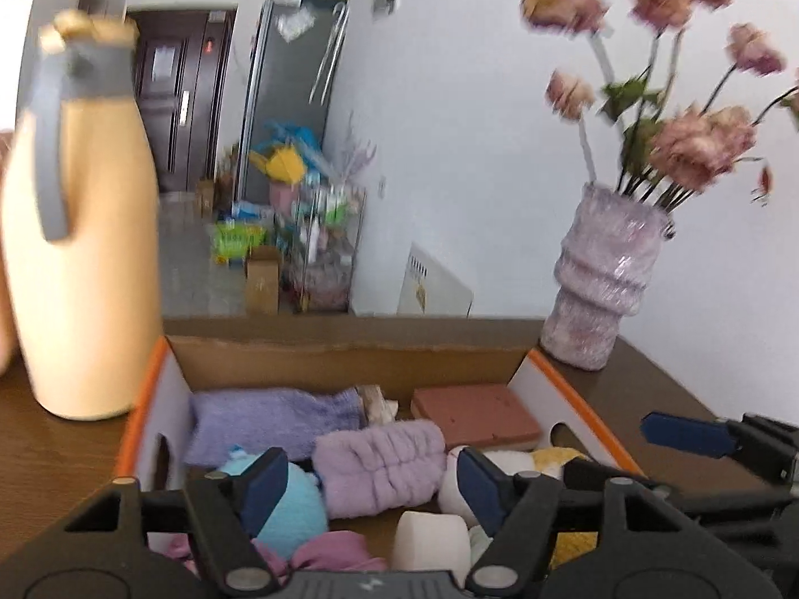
The purple cloth at column 371, row 472 has a width of 55 millimetres.
The Euclidean distance from the white foam roll at column 428, row 541 to the purple cloth at column 371, row 472 measures 72 millimetres.
Measured from the camera, the purple cloth at column 371, row 472 is 262 millimetres away.
The camera's distance to the white foam roll at column 428, row 541 comes out to 199 millimetres.
